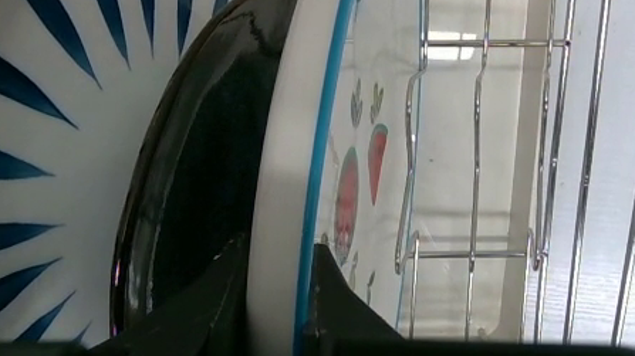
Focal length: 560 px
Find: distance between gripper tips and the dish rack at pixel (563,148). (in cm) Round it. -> 25
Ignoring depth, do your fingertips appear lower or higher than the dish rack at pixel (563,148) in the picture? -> lower
